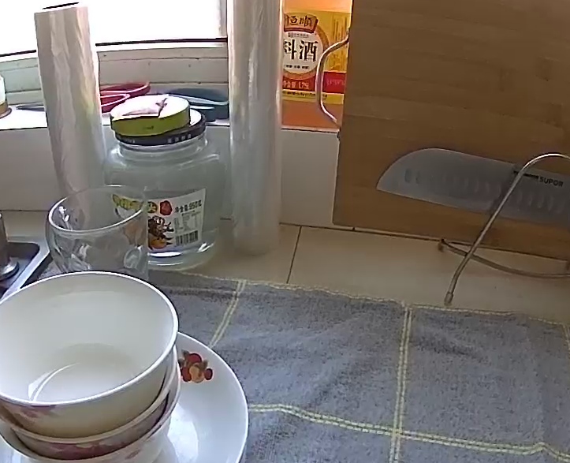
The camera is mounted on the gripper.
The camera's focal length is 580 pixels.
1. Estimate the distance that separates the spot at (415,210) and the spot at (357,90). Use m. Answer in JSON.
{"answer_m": 0.116}
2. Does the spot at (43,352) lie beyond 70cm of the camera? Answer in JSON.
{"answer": false}
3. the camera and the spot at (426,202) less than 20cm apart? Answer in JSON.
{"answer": false}
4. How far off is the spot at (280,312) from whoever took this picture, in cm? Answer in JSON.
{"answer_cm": 48.8}
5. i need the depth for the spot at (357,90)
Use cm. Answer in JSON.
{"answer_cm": 50.1}
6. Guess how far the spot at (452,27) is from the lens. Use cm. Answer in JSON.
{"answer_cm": 48.5}
